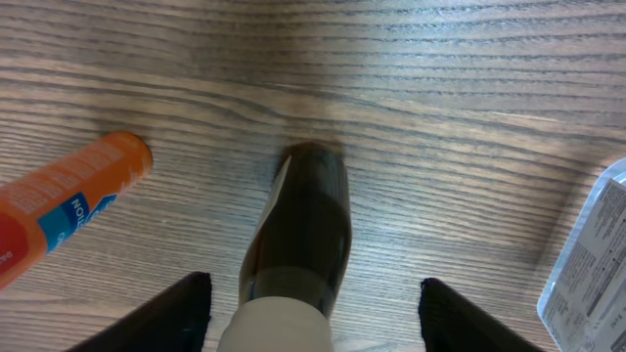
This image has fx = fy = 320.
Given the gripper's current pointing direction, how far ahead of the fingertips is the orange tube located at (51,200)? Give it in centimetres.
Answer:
2.5
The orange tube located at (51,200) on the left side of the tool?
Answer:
yes
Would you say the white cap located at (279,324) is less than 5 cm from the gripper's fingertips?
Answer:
yes
